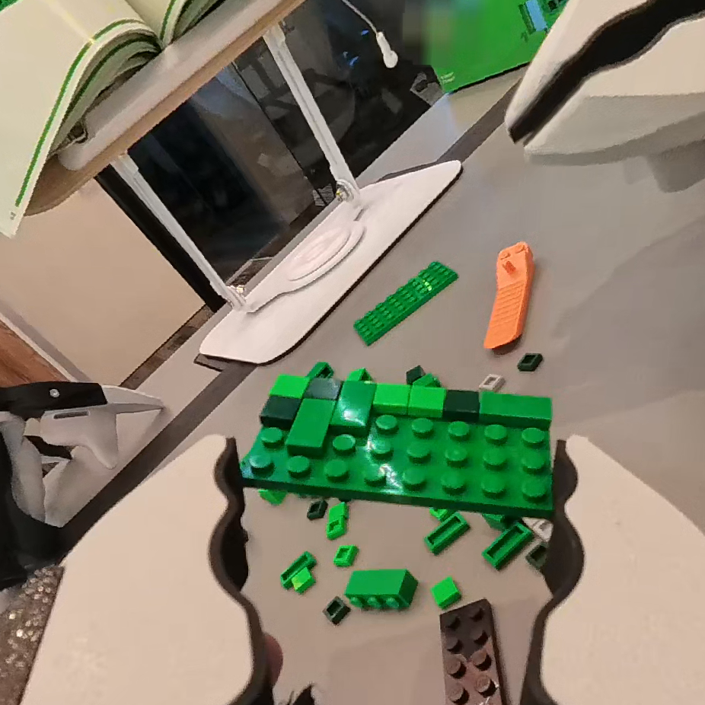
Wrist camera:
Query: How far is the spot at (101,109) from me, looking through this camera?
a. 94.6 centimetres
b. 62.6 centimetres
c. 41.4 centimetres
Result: c
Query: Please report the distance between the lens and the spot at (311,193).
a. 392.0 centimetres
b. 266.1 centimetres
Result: a
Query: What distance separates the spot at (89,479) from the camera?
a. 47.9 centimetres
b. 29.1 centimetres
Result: a
